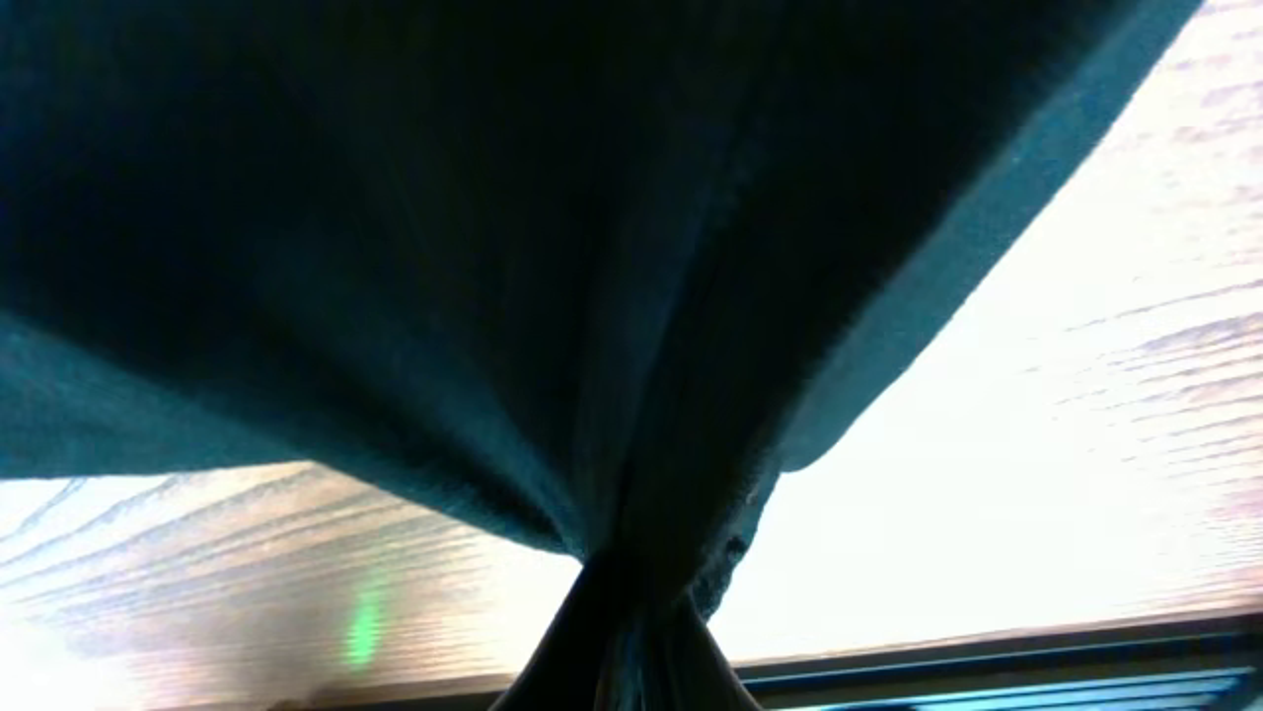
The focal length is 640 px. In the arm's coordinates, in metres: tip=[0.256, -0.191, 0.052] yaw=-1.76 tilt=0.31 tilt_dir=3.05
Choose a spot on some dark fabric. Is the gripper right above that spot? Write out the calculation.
Dark fabric: pixel (523, 255)
Spot straight below the gripper: (622, 348)
Error right in the image ≈ -0.019 m
Error up in the image ≈ 0.017 m
Image right, in the arm's axes = (cos(yaw), sin(yaw)) = (cos(-1.76), sin(-1.76)) = (-0.188, -0.982)
Image up, in the arm's axes = (-sin(yaw), cos(yaw)) = (0.982, -0.188)
Move = error right × image right + error up × image up = -0.019 × (-0.188, -0.982) + 0.017 × (0.982, -0.188) = (0.020, 0.015) m
Target = tip + move = (0.256, -0.191) + (0.020, 0.015) = (0.276, -0.176) m
Distance to move = √(0.020² + 0.015²) = 0.025 m
Lined up (within 0.02 m)? 0.025 ≥ 0.02, so no
